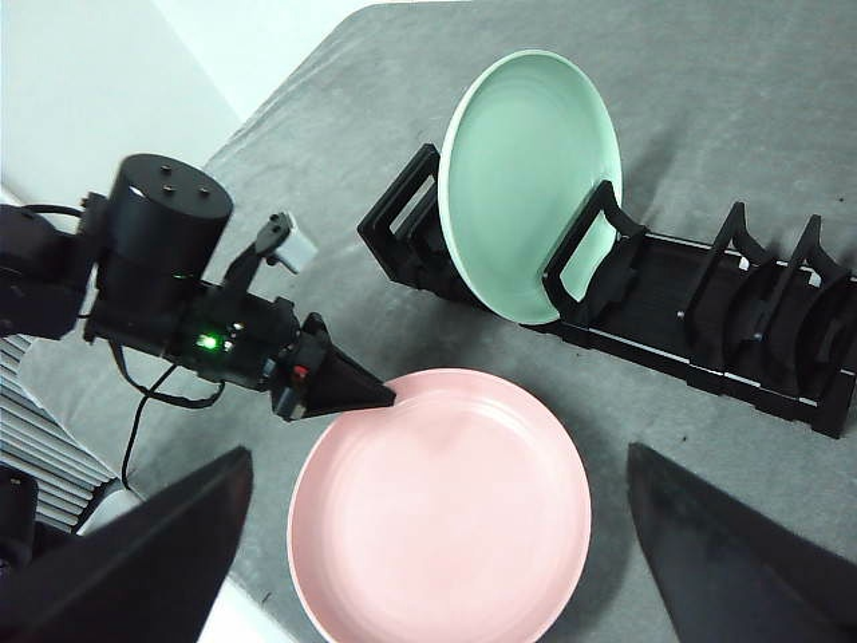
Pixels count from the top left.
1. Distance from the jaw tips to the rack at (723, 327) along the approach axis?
Approx. 28.6 centimetres.
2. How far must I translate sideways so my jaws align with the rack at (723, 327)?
19.7 centimetres right.
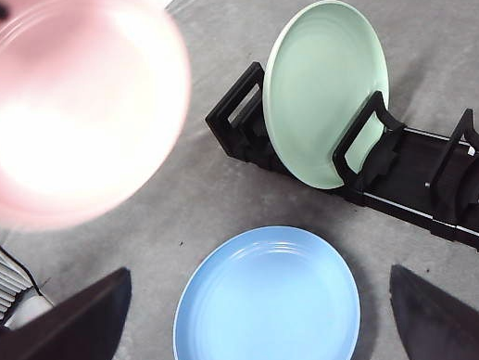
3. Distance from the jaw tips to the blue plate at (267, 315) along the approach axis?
Approx. 25.1 centimetres.
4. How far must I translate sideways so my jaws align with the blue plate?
0.7 centimetres right.
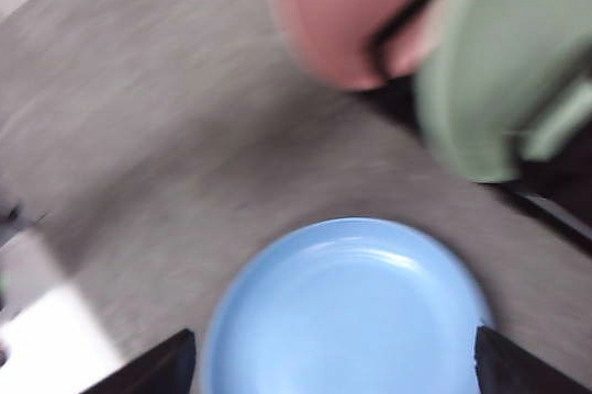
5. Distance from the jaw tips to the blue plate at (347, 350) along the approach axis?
Approx. 19.3 centimetres.
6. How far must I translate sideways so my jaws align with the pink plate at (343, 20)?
0.6 centimetres right.
